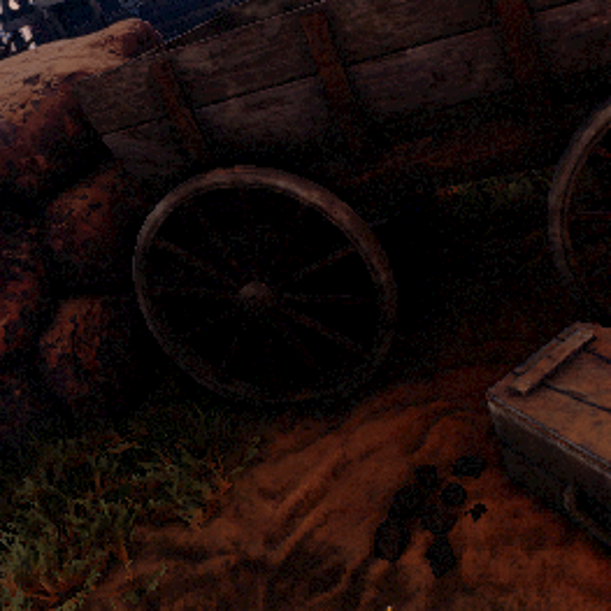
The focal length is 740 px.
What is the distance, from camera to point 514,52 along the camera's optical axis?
2451 mm

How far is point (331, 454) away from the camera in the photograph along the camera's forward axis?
9.95 ft

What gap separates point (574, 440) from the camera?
6.99 ft

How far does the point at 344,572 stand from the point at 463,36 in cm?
181

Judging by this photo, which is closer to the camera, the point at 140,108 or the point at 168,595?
the point at 168,595

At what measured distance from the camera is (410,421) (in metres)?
3.07

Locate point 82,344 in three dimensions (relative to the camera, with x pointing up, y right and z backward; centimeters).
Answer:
(-17, -111, -373)

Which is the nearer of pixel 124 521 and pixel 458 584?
pixel 458 584

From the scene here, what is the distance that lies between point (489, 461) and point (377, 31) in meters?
1.56

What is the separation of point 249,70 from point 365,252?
0.83 m

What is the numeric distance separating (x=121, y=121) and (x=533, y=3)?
1674 millimetres

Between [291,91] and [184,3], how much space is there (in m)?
17.4

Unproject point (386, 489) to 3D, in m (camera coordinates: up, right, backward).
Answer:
(-0.63, 0.29, -2.81)

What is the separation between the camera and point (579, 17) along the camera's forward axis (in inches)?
93.0

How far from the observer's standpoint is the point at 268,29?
8.60ft

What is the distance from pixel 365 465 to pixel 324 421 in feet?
1.31

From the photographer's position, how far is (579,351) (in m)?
2.45

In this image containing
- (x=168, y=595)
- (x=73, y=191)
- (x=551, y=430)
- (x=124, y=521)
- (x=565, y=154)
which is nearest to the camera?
(x=551, y=430)

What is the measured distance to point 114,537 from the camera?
2953 mm

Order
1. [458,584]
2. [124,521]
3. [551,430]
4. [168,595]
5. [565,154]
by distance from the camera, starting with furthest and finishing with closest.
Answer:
[124,521]
[168,595]
[565,154]
[458,584]
[551,430]

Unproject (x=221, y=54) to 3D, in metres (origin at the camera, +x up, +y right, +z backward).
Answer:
(0.97, -0.32, -2.73)

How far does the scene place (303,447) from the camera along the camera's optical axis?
10.5 feet

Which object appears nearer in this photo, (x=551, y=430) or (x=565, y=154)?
(x=551, y=430)
